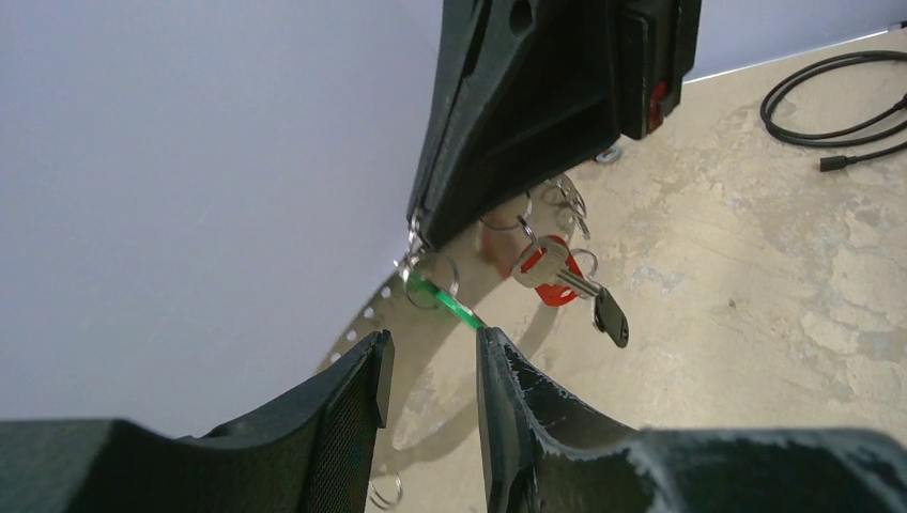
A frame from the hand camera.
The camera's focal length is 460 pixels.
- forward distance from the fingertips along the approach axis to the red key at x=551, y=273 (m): 0.052
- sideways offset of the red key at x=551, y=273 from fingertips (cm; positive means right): +4.9
